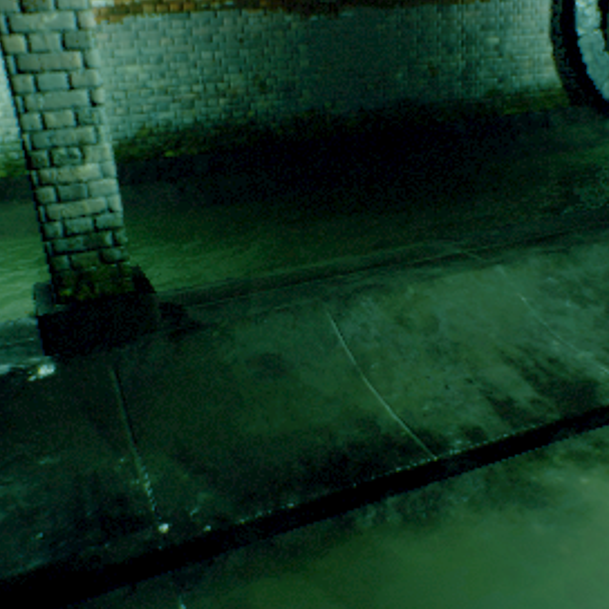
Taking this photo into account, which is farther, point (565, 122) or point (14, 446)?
point (565, 122)

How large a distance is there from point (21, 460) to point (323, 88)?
7.04 metres

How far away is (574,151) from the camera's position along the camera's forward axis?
10087 mm

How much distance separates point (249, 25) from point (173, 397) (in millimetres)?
6290

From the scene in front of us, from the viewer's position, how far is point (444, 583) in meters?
2.74

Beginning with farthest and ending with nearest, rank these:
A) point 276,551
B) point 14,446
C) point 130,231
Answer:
point 130,231, point 14,446, point 276,551

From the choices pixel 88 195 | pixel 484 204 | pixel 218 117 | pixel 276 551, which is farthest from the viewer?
pixel 218 117

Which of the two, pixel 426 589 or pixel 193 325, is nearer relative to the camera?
pixel 426 589

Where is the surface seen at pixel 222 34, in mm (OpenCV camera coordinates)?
(-971, -3272, 8598)

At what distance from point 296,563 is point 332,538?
0.65ft

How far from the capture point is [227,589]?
2.82m

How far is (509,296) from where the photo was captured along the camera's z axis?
4.51 metres

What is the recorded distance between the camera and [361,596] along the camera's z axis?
2.72 metres

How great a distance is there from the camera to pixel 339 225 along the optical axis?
7935mm

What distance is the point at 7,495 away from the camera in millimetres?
3229

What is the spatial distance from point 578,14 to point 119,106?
6.57 m

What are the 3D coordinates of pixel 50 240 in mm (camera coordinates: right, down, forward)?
(-1322, -341, 3809)

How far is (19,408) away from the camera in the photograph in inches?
142

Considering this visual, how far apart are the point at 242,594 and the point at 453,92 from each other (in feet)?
28.3

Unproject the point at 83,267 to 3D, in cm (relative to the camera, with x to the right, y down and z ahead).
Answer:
(-118, -21, 392)

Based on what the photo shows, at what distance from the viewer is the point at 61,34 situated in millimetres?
3514

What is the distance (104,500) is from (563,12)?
986 cm

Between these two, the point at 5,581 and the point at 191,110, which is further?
the point at 191,110
